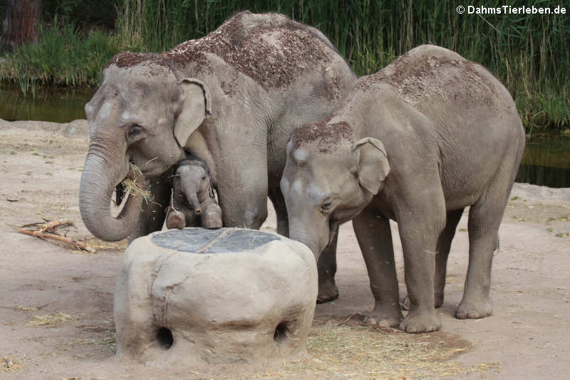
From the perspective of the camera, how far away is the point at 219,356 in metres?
8.19

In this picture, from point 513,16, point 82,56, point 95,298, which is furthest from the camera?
point 82,56

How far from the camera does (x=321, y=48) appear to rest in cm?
1105

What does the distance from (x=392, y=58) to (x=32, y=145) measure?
5.10 metres

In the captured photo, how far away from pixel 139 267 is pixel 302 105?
2.74 metres

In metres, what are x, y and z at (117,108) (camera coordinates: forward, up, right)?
(9.32, 0.46, -0.93)

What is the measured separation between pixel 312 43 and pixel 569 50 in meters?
12.5

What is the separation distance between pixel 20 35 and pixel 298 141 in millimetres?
23651

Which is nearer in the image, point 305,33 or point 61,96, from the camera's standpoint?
point 305,33

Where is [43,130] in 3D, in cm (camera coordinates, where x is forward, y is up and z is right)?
(2282, 82, -330)

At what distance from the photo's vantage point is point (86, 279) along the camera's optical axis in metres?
12.2

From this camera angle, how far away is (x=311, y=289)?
8.61m

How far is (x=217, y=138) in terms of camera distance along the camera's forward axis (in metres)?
10.0

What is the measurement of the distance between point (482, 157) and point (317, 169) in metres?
1.56

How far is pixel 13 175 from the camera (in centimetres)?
1719

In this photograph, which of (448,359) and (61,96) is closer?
(448,359)

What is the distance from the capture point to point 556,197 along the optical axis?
59.4 feet

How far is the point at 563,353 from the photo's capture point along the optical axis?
31.0 feet

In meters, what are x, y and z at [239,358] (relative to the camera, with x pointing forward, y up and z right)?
(8.22, -0.83, -0.23)

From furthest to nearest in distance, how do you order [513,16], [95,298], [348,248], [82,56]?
1. [82,56]
2. [513,16]
3. [348,248]
4. [95,298]

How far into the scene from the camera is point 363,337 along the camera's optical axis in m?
9.94

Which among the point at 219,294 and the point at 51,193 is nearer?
the point at 219,294

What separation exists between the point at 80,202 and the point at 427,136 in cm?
219
